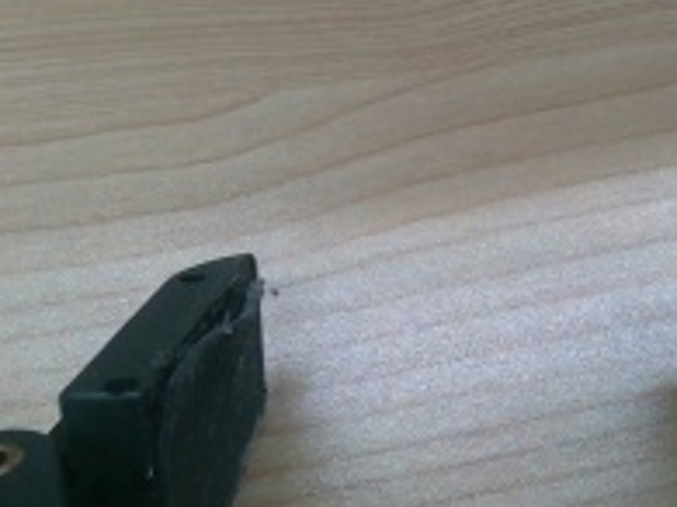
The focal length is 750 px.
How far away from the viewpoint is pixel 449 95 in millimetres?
134

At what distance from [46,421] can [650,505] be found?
0.275ft

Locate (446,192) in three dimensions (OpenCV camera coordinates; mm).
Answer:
(18, -10, 123)

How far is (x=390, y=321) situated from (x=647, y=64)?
70 mm

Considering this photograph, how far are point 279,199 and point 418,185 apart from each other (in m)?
0.023

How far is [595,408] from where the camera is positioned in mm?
103

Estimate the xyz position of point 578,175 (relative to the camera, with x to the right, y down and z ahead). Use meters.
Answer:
(0.040, -0.013, 0.123)

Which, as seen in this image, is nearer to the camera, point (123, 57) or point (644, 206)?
point (644, 206)

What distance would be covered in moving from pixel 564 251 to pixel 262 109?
5.8 centimetres

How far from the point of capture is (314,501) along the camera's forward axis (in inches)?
3.93

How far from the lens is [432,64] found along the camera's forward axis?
138 mm

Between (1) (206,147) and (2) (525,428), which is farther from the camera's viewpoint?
(1) (206,147)

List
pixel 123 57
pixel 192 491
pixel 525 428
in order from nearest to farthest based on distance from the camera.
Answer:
pixel 192 491, pixel 525 428, pixel 123 57

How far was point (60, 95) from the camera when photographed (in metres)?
0.140

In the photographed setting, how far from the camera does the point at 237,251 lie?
0.121 m

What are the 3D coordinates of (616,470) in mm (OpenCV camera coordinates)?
(38, 29, 98)

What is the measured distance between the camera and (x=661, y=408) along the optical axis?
102 mm

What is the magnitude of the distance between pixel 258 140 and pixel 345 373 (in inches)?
1.80

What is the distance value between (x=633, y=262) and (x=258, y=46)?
7.8cm

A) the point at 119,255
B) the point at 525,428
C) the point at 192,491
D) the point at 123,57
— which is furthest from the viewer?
the point at 123,57

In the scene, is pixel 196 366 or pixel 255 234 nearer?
pixel 196 366

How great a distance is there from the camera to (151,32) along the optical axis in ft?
0.483

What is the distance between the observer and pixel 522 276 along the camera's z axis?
114 millimetres
